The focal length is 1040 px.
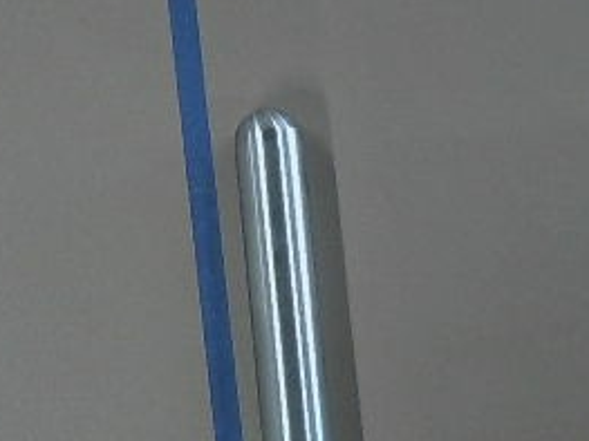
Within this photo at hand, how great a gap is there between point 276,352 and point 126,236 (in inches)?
2.74

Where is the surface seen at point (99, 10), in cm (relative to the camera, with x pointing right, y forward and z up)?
(-6.9, 38.5, 7.6)

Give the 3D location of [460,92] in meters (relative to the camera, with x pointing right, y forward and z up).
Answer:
(0.062, 0.388, 0.048)

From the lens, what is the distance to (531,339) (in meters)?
0.388

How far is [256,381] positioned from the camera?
14.81 inches

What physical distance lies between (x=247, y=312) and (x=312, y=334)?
0.028 meters

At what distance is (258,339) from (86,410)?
0.068 m

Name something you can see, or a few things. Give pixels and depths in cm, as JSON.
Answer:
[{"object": "steel muddler", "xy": [294, 415], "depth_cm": 36.8}]

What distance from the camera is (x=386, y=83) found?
0.388 meters

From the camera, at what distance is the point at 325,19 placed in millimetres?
387

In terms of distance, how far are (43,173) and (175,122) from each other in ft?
0.165

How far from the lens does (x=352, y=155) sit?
38.7cm

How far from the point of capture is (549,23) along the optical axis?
0.389m

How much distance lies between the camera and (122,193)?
0.385 meters

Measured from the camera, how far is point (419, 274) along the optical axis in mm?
387
